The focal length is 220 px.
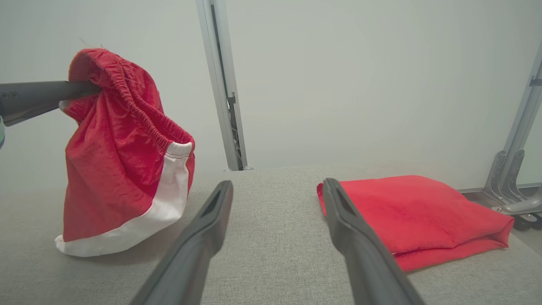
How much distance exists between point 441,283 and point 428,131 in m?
0.69

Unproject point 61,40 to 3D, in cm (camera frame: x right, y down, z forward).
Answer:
(-60.1, -32.1, 64.4)

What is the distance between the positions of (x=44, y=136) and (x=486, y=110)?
1490 millimetres

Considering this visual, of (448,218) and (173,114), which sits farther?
(173,114)

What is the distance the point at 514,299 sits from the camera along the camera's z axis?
18.6 centimetres

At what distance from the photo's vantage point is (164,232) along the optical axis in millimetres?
302

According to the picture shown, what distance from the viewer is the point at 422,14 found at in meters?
0.62

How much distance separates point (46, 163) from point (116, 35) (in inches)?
20.94

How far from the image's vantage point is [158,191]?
0.770ft

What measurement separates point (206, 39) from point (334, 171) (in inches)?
20.28

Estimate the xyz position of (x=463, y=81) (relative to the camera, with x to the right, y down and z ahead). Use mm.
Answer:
(605, -223, 690)

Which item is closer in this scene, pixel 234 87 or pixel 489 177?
pixel 234 87

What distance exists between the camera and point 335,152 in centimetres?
78.5

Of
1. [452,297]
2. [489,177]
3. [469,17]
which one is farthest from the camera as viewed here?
[489,177]

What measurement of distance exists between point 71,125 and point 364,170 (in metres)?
0.90

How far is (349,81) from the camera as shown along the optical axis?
694mm

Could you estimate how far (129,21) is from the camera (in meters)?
0.63

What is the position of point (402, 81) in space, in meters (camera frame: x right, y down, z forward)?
(0.405, -0.220, 0.691)

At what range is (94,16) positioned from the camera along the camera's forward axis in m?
0.62

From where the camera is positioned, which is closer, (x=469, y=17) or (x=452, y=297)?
(x=452, y=297)

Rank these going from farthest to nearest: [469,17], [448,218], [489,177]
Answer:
[489,177], [469,17], [448,218]

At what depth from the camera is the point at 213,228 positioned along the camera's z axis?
0.08 meters
